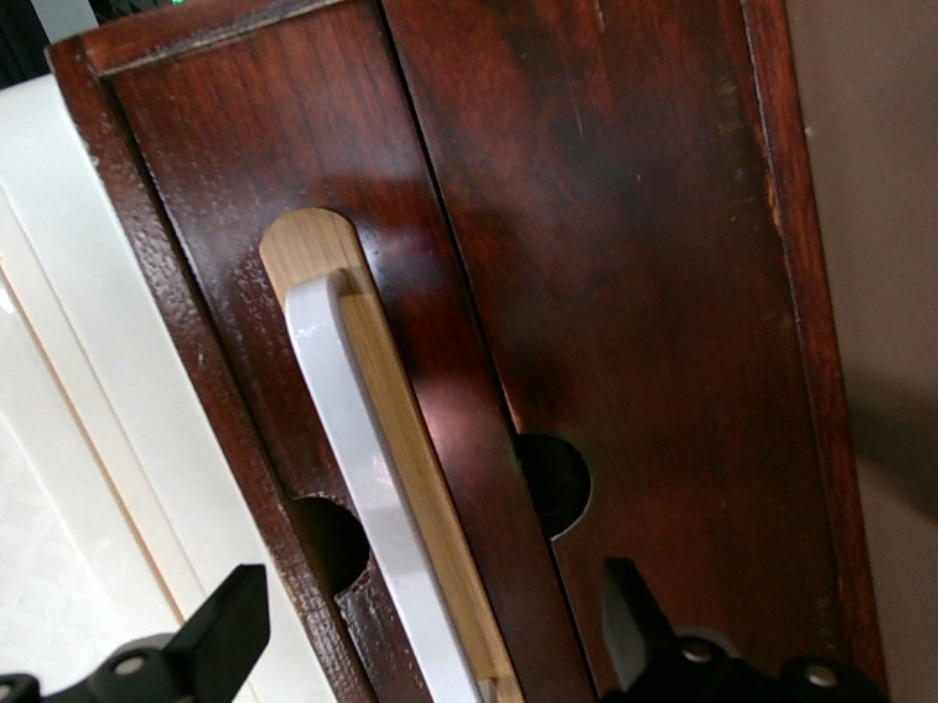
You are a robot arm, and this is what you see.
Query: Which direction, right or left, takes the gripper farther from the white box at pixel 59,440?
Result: Right
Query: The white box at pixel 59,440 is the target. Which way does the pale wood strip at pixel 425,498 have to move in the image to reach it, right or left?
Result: Left
